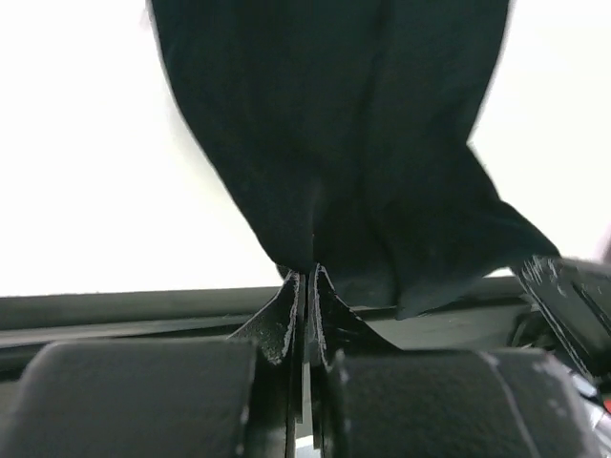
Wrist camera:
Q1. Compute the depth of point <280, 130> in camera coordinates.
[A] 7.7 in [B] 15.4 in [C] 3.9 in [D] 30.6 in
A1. [A] 7.7 in

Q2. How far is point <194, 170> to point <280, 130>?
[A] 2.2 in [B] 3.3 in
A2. [A] 2.2 in

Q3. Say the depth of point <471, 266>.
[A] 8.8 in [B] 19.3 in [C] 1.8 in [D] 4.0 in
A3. [A] 8.8 in

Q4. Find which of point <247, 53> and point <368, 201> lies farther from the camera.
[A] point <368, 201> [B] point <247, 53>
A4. [A] point <368, 201>

